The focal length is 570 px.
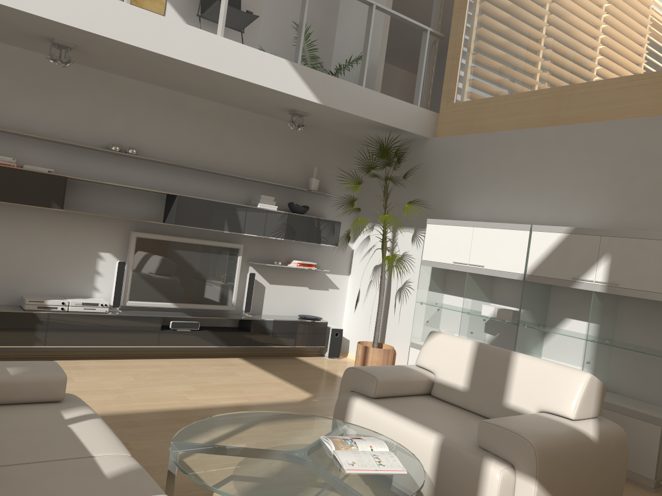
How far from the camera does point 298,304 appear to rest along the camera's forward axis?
690 cm

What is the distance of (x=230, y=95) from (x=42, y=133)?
5.72ft

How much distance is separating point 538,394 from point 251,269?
3836mm

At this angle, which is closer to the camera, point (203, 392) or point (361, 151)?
point (203, 392)

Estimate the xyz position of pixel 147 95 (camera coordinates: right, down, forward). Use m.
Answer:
(-1.81, -1.50, 5.63)

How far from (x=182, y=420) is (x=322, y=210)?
138 inches

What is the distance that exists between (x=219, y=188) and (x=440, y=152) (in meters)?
2.43

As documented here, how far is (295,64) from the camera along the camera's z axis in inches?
210

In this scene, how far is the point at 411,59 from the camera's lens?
1187cm

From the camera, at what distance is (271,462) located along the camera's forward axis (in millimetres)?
2550

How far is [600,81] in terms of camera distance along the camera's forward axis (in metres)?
4.98

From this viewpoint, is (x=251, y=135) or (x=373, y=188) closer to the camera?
(x=251, y=135)

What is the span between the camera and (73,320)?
16.8ft

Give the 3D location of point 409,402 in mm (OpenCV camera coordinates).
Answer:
(507, 996, 3702)

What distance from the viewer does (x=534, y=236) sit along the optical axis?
478cm

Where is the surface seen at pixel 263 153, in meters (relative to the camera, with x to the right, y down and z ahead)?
(-0.76, -1.06, 6.45)

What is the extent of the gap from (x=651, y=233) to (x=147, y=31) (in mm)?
4060

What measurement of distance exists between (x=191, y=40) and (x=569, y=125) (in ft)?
11.0

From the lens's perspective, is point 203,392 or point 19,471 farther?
point 203,392

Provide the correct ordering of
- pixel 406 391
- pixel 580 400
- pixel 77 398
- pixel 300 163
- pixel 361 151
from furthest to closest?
1. pixel 361 151
2. pixel 300 163
3. pixel 406 391
4. pixel 580 400
5. pixel 77 398

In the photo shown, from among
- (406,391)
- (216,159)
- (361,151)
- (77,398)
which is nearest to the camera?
(77,398)

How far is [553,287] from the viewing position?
5029 mm

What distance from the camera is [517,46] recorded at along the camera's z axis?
5730mm
